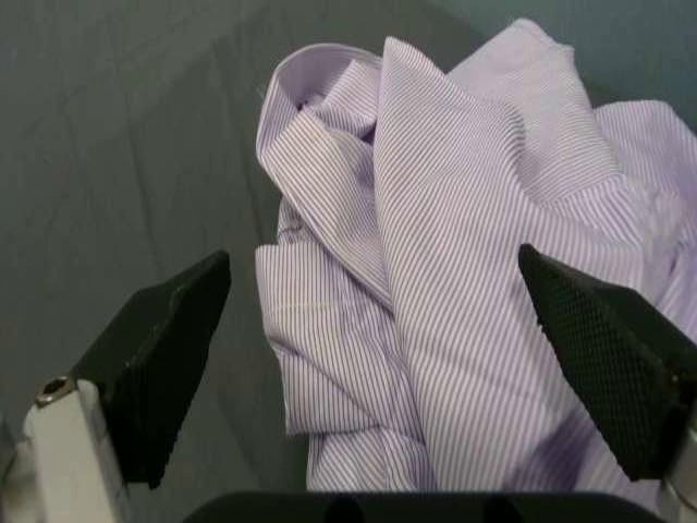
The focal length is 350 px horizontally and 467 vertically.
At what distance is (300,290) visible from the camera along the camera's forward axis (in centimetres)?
19.3

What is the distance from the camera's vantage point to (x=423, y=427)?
15.7 centimetres

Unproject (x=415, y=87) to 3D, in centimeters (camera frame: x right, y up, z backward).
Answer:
(4.4, 8.2, -22.0)

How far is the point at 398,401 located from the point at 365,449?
0.024 meters

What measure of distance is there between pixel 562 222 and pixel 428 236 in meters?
0.065

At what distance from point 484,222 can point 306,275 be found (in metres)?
0.095

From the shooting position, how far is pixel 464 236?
17.7 centimetres

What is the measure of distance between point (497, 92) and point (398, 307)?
0.158m

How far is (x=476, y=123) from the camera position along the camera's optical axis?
20.5 cm

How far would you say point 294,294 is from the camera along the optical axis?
0.192m

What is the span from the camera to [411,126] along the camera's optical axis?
0.677 feet

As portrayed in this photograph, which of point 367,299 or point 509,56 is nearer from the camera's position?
point 367,299

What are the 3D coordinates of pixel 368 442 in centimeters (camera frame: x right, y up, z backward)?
(1.2, -6.5, -17.4)

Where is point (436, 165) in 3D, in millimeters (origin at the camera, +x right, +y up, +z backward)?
(51, 41, -196)

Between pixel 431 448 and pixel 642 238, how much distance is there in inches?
4.95

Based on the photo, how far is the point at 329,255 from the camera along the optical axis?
199 mm

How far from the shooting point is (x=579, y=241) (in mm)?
168

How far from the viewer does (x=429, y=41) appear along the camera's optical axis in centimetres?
34.0

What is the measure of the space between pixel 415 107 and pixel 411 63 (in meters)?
0.031

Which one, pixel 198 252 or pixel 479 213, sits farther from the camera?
pixel 198 252
